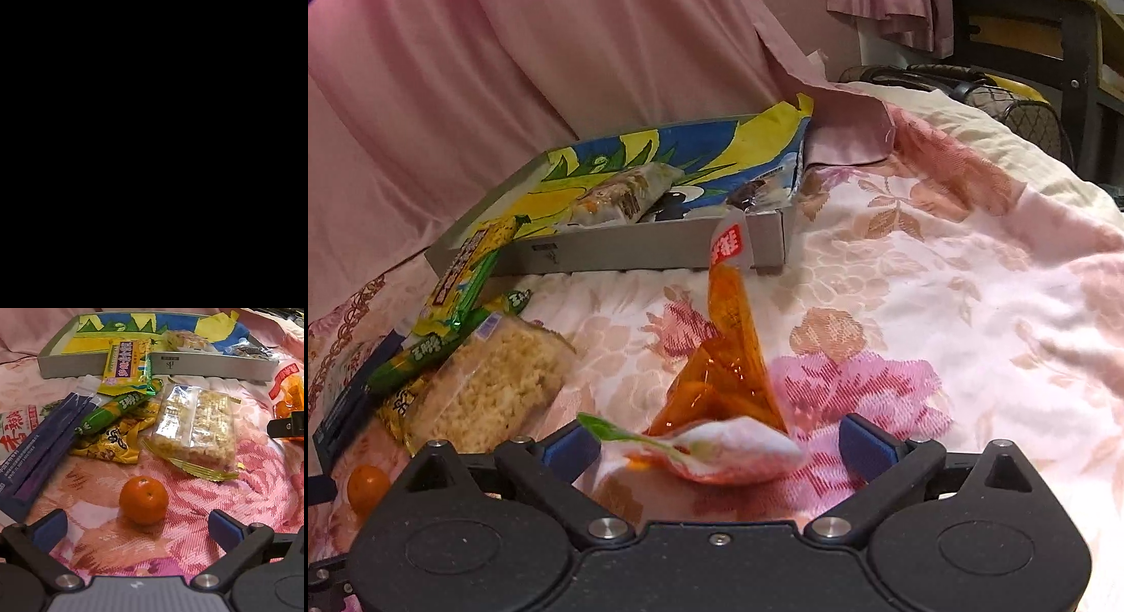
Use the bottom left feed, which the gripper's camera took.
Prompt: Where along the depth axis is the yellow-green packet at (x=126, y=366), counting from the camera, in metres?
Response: 0.249 metres.

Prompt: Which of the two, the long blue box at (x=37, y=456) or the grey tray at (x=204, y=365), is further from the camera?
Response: The grey tray.

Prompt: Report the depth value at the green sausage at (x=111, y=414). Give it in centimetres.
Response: 20.9 centimetres.

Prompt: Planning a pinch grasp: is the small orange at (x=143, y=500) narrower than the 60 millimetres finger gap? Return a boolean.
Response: True

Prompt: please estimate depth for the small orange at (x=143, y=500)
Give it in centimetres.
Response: 15.1 centimetres.

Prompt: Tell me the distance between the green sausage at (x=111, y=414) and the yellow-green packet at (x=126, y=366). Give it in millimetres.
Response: 74 millimetres.

